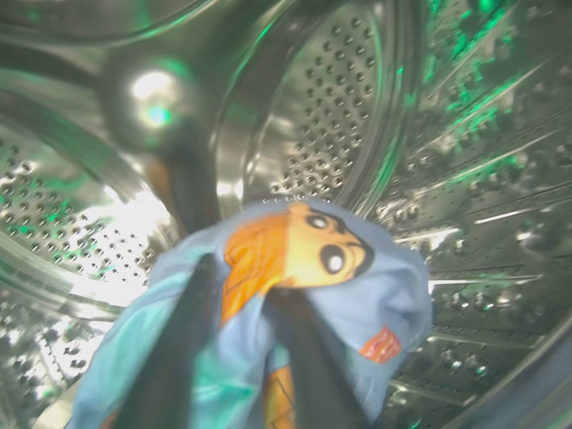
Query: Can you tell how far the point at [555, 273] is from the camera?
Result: Close to 0.188 m.
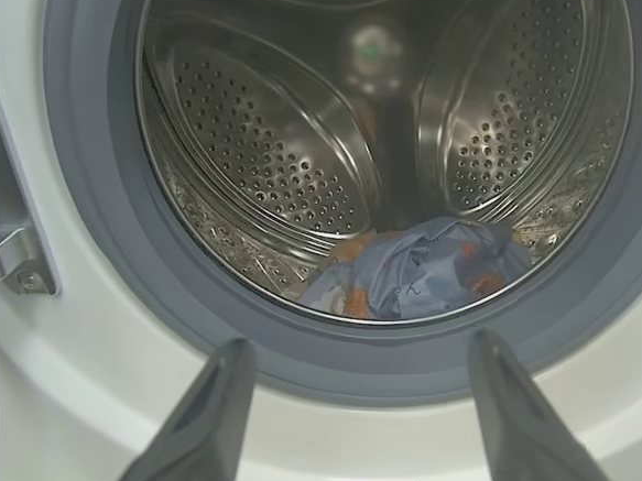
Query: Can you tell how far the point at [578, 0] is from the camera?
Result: Close to 0.525 m.
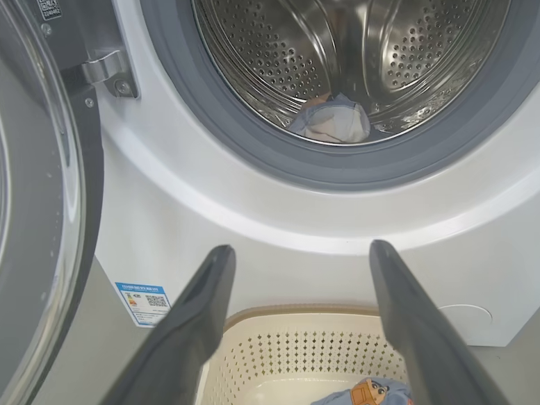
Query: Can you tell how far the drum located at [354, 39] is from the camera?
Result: Close to 0.554 m.
